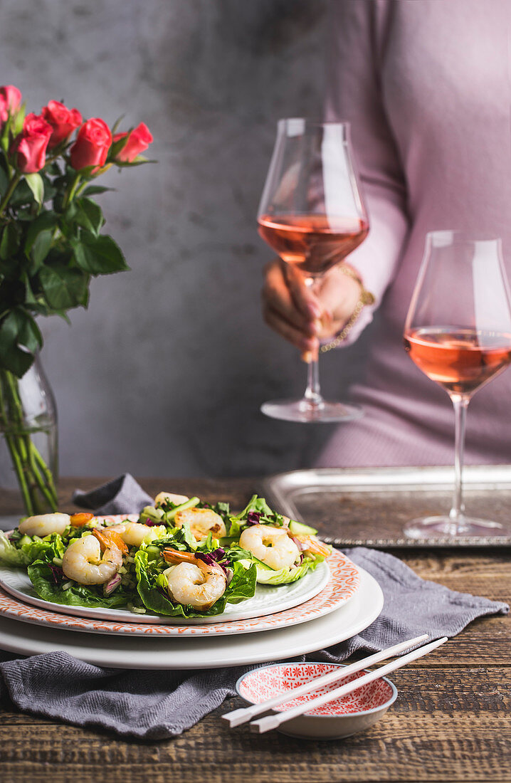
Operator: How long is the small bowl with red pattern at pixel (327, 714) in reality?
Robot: 9.0 centimeters.
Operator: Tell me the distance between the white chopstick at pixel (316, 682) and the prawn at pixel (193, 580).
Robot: 10.0 centimeters.
